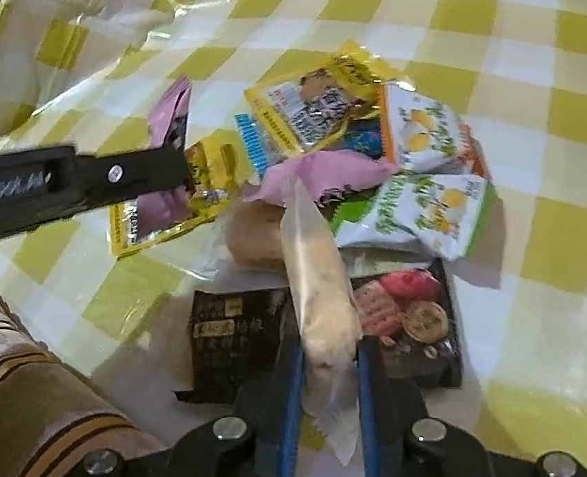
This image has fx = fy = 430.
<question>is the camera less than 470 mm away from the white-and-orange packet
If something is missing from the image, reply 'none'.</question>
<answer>yes</answer>
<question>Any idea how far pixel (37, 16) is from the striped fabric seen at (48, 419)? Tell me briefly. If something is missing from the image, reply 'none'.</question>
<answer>481 mm or so.</answer>
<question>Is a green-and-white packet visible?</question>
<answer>yes</answer>
